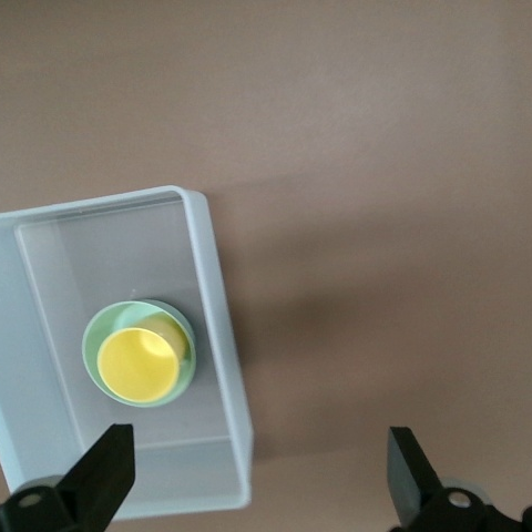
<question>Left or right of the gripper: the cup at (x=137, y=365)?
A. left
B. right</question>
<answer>A</answer>
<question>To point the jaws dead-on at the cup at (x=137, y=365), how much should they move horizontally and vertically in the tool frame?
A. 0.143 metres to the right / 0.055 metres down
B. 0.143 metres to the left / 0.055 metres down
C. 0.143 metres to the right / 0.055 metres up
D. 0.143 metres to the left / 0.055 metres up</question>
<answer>B</answer>
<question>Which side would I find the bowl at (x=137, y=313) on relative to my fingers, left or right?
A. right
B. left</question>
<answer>B</answer>
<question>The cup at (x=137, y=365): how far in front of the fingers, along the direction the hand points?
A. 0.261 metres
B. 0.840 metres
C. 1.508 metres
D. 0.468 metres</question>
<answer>A</answer>
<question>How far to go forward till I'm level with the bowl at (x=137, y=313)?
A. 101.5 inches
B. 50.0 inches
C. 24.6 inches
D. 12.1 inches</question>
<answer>D</answer>
